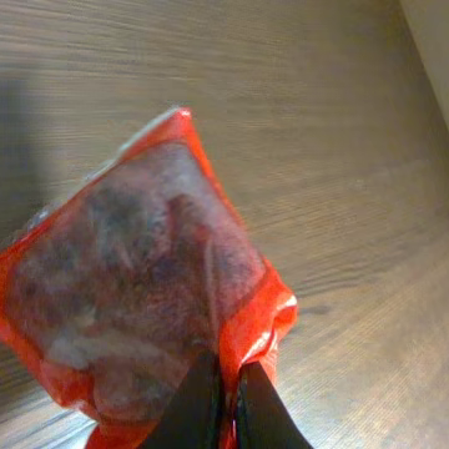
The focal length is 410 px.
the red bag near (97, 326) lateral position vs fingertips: 0.038 metres to the left
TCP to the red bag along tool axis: 0.026 metres
